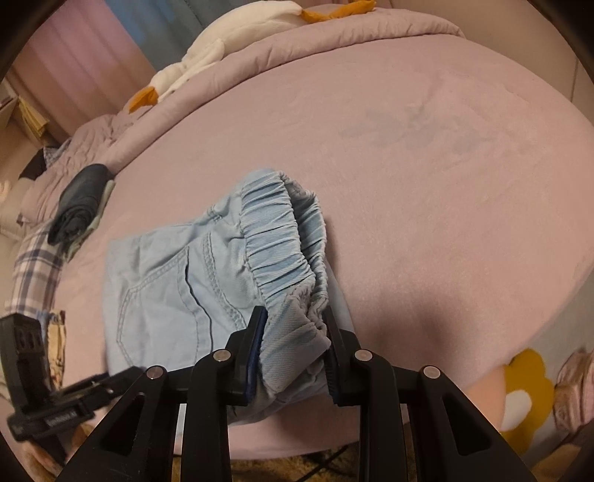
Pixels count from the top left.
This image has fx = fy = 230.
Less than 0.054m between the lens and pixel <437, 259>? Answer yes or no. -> No.
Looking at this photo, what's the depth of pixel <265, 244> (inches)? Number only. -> 4.4
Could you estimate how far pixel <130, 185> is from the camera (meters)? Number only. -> 0.412
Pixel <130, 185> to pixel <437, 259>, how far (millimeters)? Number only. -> 575
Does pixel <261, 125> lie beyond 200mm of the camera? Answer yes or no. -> Yes.
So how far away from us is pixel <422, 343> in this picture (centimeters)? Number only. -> 11.1
